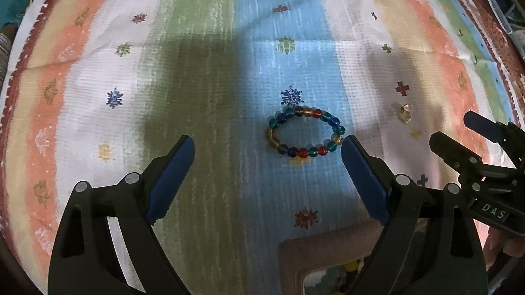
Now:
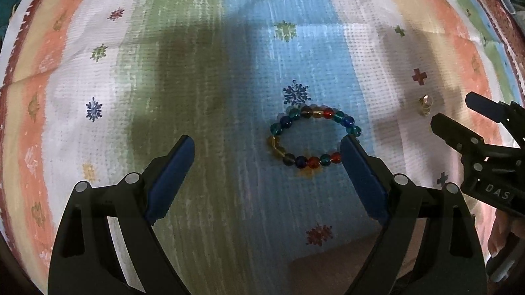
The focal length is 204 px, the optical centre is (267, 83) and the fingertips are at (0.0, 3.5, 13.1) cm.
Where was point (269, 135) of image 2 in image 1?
[267, 128]
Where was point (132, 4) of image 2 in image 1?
[154, 11]
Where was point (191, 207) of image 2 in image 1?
[197, 185]
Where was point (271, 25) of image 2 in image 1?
[274, 39]
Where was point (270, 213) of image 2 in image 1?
[265, 194]
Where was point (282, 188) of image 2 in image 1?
[276, 173]
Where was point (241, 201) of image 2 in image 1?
[241, 181]
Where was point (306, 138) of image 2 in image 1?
[298, 132]
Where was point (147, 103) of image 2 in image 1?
[165, 96]
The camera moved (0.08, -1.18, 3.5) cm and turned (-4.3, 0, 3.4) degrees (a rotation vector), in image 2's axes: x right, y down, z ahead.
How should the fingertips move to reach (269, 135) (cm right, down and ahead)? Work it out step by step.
Match in image 1: (267, 128)
Lens distortion: small
Corrected for the turn = (267, 128) rotated by (4.3, 0, -3.4) degrees = (269, 112)
Parallax in y = 112 - 135 = -23 px
Pixels from centre = 112 - 83 = 29 px
Depth = (focal length × move down - pixels from centre × move ahead) / parallax = (204 × (-1.18) - 29 × 3.5) / (-23) = (-240.72 - 101.5) / (-23) = -342.22 / (-23) = 14.9 cm
Right of the camera = (x - centre x) × depth / focal length = (269 - 267) × 14.9 / 204 = 0.1 cm
Down from the camera = (y - centre y) × depth / focal length = (135 - 83) × 14.9 / 204 = 3.8 cm
From the fingertips = (right, down, depth) - fingertips = (0.1, 3.8, 14.9) - (0.0, 3.5, 13.1) = (0.1, 0.3, 1.8) cm
Between the fingers? no
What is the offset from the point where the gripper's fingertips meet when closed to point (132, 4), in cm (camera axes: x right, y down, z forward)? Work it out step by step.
Match in image 1: (154, 11)
Lens distortion: too large to triangulate
Estimated depth ≈ 18.3 cm
Right of the camera ≈ -15.4 cm
Down from the camera ≈ -9.1 cm
From the fingertips = (right, down, depth) - fingertips = (-15.4, -9.1, 18.3) - (0.0, 3.5, 13.1) = (-15.4, -12.6, 5.2) cm
Between the fingers? no
